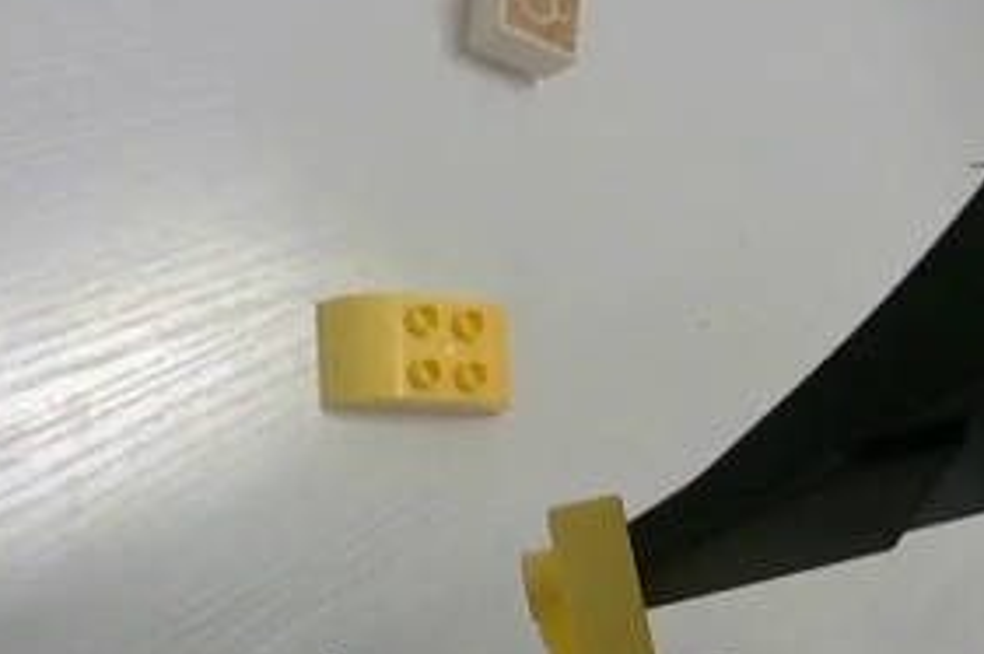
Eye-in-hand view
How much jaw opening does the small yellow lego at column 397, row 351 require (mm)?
34 mm
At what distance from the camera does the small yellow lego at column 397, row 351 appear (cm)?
40.4 cm
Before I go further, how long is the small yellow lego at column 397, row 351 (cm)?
5.7 cm
